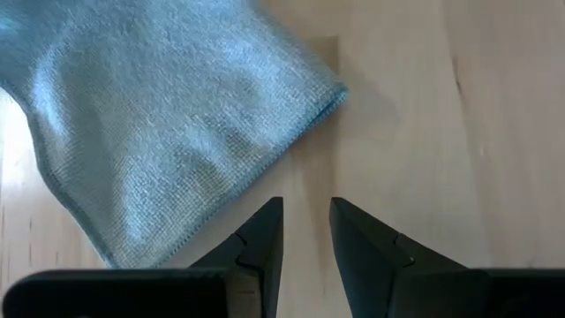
[request] How much more forward travel do the fingers need to be level with the grey cloth located at column 169, row 91 in centimeters? Number only.
[reply] 6.2
[request] State whether the grey cloth located at column 169, row 91 appears left or right of the gripper.
[reply] left
[request] In the gripper frame, how far must I translate up or down so I'm aligned with the grey cloth located at column 169, row 91 in centimeters?
[reply] up by 3.8
